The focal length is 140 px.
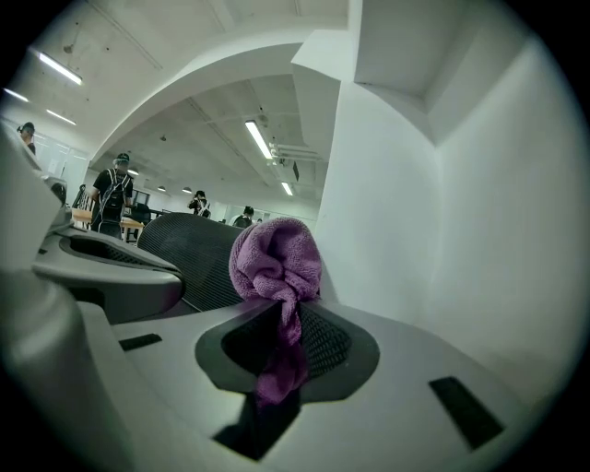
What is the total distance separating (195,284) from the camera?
20.2cm

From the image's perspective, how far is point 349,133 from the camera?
0.206m

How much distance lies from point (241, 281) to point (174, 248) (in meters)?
0.232

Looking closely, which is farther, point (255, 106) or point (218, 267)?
point (255, 106)

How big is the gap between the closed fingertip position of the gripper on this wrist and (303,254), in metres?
0.040

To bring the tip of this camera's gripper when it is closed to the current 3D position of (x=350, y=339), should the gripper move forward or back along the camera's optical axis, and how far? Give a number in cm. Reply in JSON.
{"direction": "back", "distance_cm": 5.5}

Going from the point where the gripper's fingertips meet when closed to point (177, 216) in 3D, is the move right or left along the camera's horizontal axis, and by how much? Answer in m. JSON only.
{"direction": "left", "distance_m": 0.259}

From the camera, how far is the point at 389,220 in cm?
17.2

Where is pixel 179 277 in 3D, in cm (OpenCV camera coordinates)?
(-8.2, 3.4, 8.4)

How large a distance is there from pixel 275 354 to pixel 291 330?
0.096 ft

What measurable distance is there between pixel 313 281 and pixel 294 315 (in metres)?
0.031

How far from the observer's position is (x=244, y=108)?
2050 millimetres

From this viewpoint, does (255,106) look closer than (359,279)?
No

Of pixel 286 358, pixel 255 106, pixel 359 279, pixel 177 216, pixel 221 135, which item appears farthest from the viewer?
pixel 221 135

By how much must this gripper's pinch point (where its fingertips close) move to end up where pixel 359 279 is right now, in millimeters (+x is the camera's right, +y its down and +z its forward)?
(104, 13, 72)

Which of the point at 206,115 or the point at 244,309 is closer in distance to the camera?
the point at 244,309

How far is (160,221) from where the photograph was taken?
0.816 ft

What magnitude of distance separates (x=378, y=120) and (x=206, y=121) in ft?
12.273

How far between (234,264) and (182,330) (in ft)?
0.198

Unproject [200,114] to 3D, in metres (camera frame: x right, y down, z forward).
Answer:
(-1.933, -2.546, 2.137)

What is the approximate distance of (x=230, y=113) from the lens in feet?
7.213

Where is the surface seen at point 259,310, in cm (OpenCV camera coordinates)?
(-2.0, 5.0, 8.2)

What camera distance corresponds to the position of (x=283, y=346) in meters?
0.095

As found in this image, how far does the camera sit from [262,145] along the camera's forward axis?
2.606 meters

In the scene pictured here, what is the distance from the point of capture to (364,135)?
0.196 metres

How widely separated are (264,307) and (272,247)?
0.147 ft

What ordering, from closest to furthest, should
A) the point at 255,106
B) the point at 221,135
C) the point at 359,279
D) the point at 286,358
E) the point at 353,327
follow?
1. the point at 353,327
2. the point at 286,358
3. the point at 359,279
4. the point at 255,106
5. the point at 221,135
